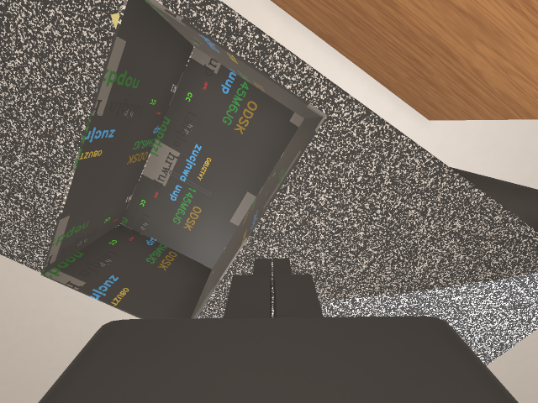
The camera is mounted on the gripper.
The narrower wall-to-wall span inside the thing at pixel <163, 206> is 16.4 cm.
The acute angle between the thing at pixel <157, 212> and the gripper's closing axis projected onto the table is 58°.
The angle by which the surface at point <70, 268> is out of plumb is 0°.
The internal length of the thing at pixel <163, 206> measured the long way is 28.3 cm.
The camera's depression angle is 71°.
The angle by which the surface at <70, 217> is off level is 90°.
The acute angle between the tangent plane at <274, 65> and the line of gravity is 90°.
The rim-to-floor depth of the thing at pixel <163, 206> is 13.0 cm.
